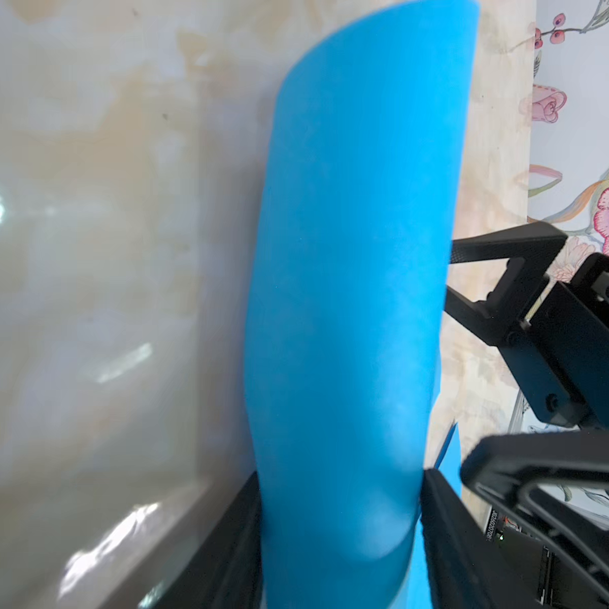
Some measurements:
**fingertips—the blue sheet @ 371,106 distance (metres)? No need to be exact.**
About 0.09 metres.

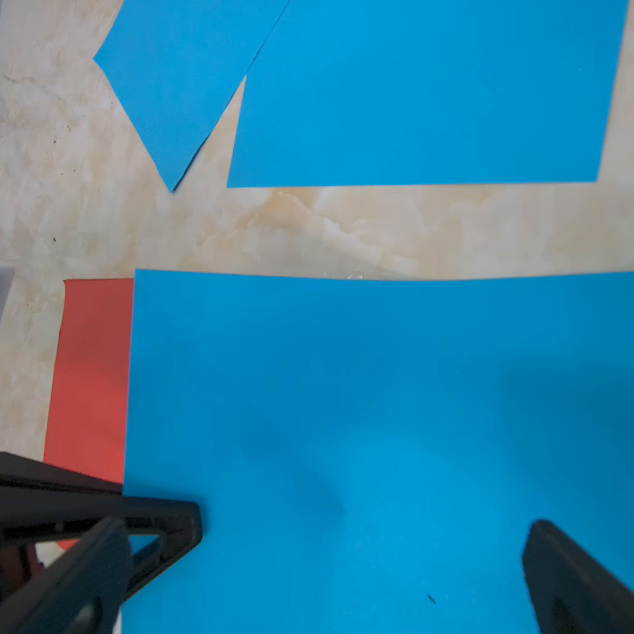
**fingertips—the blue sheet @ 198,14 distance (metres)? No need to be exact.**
About 0.33 metres.

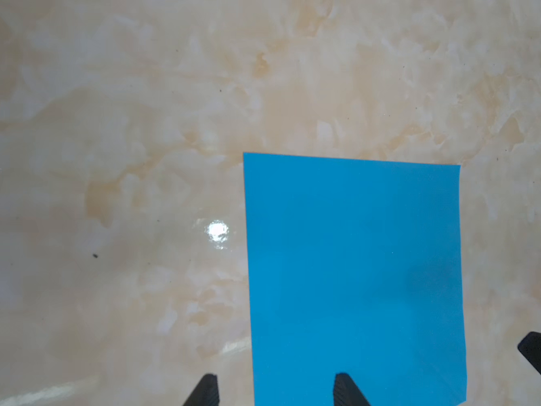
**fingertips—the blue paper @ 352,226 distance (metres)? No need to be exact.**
About 0.12 metres.

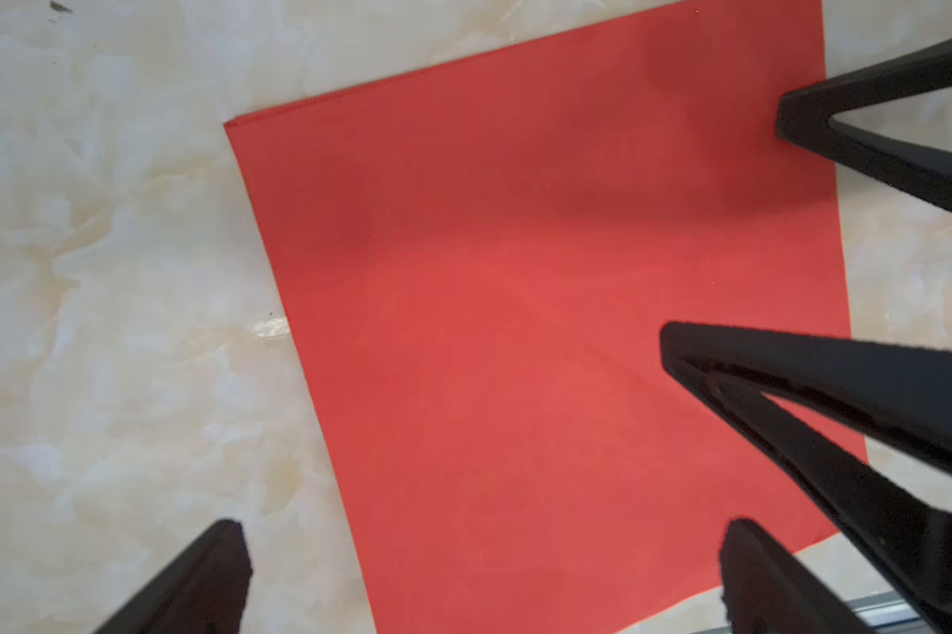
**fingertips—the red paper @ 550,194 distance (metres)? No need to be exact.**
About 0.11 metres.

